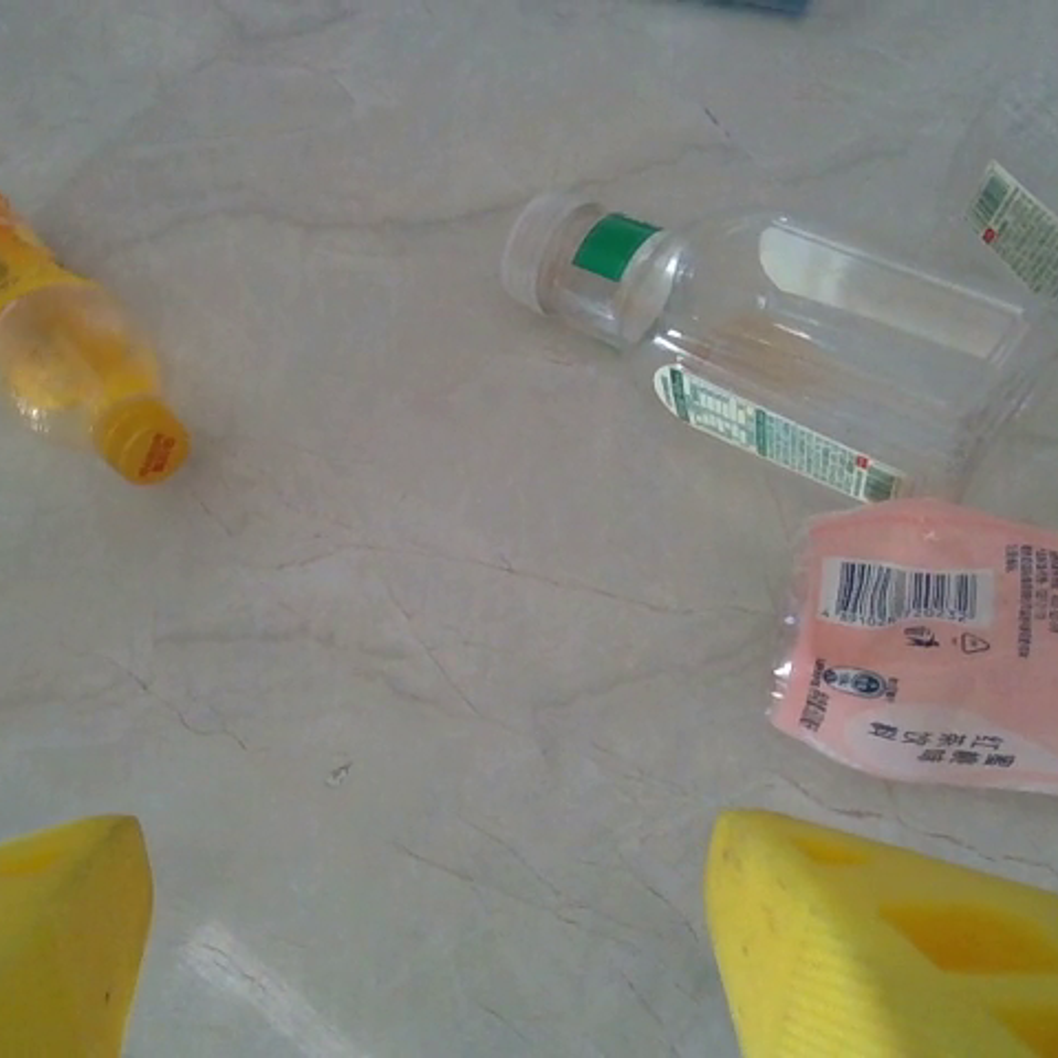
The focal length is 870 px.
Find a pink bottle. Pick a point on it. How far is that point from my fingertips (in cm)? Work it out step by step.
Where the fingertips would meet: pixel (424, 858), depth ≈ 9.3 cm
Pink bottle: pixel (962, 664), depth ≈ 19.1 cm
Ahead = object depth - fingertip depth = 19.1 - 9.3 = 9.8 cm
Right of the fingertips ≈ 12.1 cm
Down from the fingertips ≈ -0.6 cm
Straight-line distance = sqrt(ahead^2 + right^2 + down^2) = sqrt(9.8^2 + 12.1^2 + (-0.6)^2) = 15.6 cm
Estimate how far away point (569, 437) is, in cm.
30.7
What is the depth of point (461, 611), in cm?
29.9
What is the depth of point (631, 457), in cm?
29.7
